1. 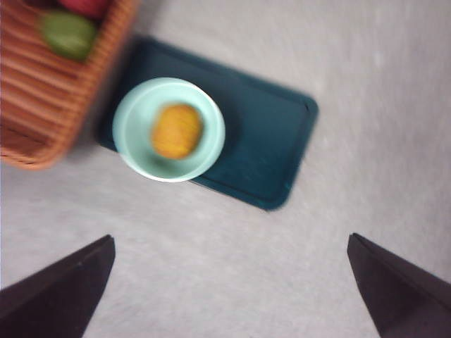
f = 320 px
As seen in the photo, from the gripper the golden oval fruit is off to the left.
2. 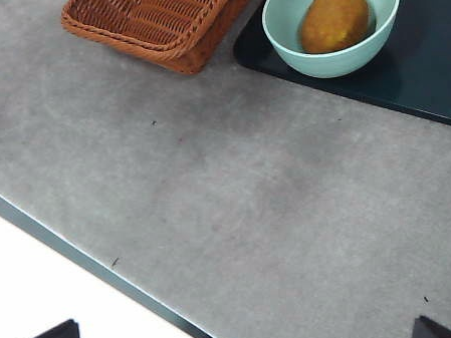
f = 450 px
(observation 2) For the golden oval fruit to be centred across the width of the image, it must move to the left.
